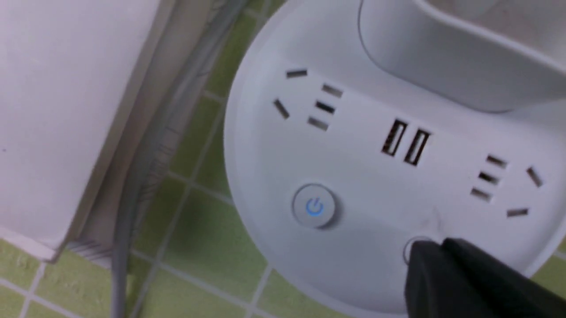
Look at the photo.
What depth does the camera see the blue-lit power button at <313, 207> at?
Answer:
Roughly 0.142 metres.
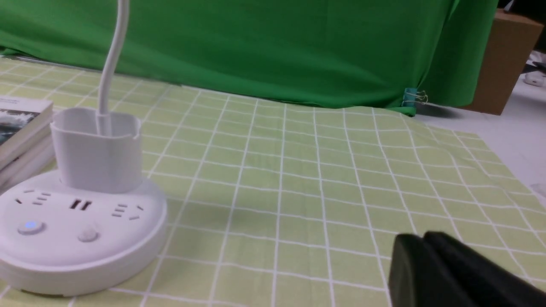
What depth does the camera see the blue-lit button at <30, 225> at?
Answer:
Roughly 0.285 metres.
